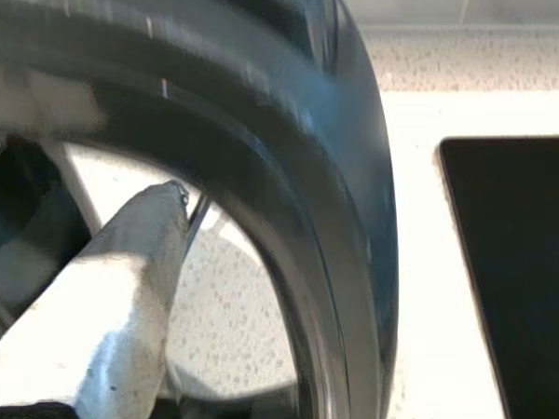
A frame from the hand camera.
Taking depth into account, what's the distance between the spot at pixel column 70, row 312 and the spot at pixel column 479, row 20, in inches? 14.8 inches
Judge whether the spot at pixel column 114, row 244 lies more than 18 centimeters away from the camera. No
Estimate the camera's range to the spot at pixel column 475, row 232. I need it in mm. 340 millimeters
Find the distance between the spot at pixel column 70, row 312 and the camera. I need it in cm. 9.2 centimeters
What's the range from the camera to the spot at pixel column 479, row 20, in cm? 39.9 centimeters
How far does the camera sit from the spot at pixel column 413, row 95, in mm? 416 millimeters
